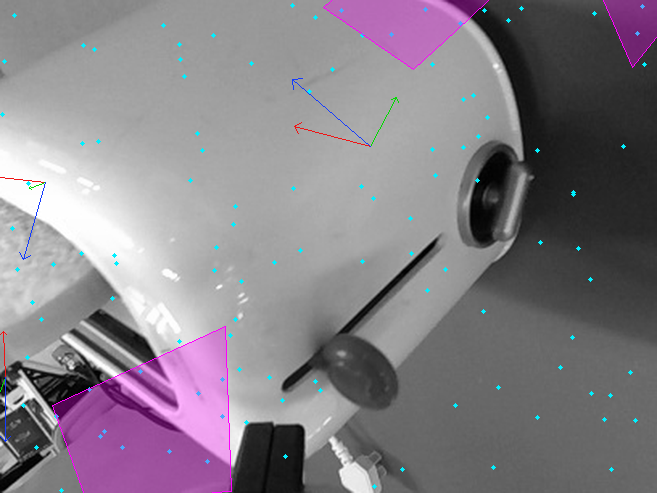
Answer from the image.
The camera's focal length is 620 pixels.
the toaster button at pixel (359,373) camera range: 17.0 cm
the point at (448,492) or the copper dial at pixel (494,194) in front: the copper dial at pixel (494,194)
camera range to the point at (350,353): 17.1 cm
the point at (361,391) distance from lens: 17.2 cm
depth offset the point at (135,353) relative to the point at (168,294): 9.2 cm
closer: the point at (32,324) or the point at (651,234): the point at (32,324)
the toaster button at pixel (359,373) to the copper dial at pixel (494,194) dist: 9.2 cm
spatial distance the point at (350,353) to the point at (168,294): 5.1 cm
